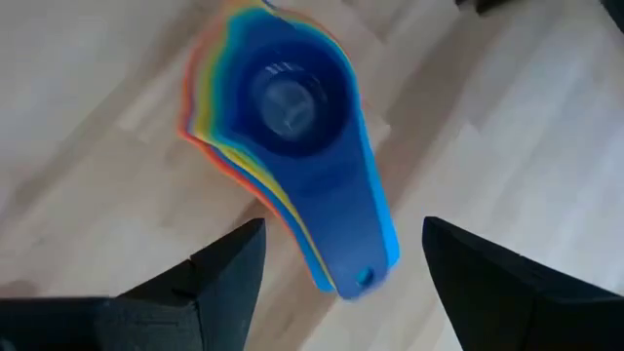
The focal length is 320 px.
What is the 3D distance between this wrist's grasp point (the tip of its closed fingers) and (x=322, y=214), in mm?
32

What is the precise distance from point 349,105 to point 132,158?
12.6 cm

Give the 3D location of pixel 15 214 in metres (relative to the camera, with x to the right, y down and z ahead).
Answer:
(-0.157, 0.020, 0.162)

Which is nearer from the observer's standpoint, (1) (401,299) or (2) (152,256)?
(2) (152,256)

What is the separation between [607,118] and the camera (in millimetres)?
288

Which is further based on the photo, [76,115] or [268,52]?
[76,115]

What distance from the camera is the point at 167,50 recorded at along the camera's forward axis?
181mm

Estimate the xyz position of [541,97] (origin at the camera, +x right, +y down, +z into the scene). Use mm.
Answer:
(189, -66, 264)

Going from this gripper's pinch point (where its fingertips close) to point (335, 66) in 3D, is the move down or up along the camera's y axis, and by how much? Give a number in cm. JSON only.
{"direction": "up", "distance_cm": 7.0}

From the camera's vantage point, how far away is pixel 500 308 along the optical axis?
6.8cm

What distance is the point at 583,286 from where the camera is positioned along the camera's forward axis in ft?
0.205

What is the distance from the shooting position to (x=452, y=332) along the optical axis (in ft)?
0.809

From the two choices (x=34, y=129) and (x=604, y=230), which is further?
(x=604, y=230)

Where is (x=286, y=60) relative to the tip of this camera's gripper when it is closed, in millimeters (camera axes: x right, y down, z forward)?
(-26, -73, 41)

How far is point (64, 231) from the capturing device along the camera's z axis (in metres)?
0.169

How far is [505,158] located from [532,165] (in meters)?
0.030

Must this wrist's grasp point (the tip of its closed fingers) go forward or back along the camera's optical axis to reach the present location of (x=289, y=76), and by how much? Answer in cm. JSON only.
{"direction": "forward", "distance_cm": 4.5}

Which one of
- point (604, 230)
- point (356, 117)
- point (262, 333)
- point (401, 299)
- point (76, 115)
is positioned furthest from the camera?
point (604, 230)

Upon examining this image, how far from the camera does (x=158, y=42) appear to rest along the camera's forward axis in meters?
0.179

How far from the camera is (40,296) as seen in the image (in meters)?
0.169

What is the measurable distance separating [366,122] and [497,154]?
4.65 inches

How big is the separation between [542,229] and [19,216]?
1.202 ft

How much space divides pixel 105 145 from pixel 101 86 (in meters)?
0.033

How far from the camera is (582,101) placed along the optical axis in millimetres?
278

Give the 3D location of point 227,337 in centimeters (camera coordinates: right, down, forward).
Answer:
(-2.1, 3.7, 7.2)

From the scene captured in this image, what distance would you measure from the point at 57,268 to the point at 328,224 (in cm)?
15.1

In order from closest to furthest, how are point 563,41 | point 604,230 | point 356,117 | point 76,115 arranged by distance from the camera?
point 356,117 → point 76,115 → point 563,41 → point 604,230
